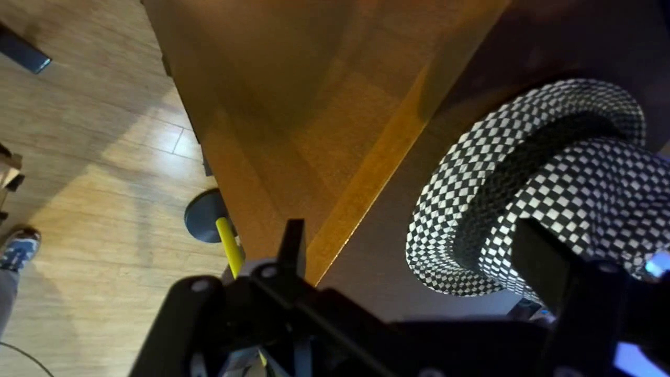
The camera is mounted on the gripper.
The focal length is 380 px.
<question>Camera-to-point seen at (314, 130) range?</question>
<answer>The range from the camera to the point seen at (314, 130) is 0.36 meters.</answer>
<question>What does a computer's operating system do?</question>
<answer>It manages the computer's hardware and lets other programs run on it.</answer>
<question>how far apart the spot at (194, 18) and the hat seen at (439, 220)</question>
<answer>The Euclidean distance from the spot at (194, 18) to the hat seen at (439, 220) measures 0.61 meters.</answer>
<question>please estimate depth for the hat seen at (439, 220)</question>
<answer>Relative to the camera, the hat seen at (439, 220) sits at a depth of 0.30 meters.</answer>
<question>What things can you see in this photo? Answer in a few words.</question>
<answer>Checkered hat, wooden surface, floor, someone's shoe, black gripper</answer>
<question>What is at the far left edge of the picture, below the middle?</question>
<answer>It is a person's foot in a patterned shoe.</answer>
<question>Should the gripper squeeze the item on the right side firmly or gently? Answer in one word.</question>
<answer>Gently</answer>
